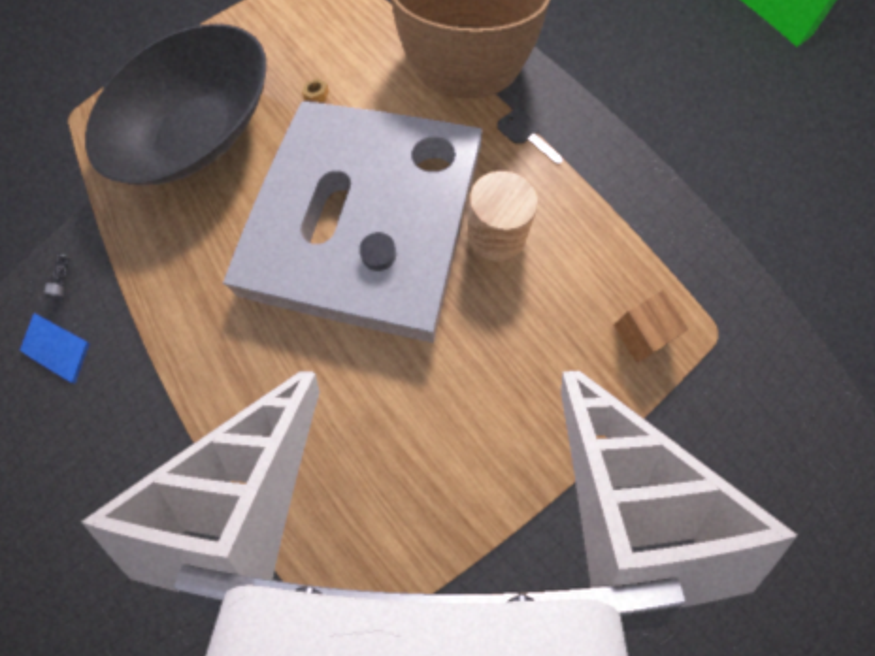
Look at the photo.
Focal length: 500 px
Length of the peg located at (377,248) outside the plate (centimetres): 0.9
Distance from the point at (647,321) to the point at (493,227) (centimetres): 11.0
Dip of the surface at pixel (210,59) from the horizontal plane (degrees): 49
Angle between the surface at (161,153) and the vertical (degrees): 86
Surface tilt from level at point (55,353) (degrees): 0
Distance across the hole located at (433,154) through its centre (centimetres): 3.1
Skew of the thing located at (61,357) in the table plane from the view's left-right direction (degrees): 16
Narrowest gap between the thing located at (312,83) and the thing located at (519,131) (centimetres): 14.1
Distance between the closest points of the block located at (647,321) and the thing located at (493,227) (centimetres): 7.9
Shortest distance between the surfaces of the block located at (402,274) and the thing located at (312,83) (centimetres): 1.8
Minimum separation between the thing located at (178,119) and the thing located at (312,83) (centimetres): 3.4
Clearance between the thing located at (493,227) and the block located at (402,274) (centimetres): 0.4
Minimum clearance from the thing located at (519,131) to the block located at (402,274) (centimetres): 2.4
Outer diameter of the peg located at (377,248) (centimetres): 2.2
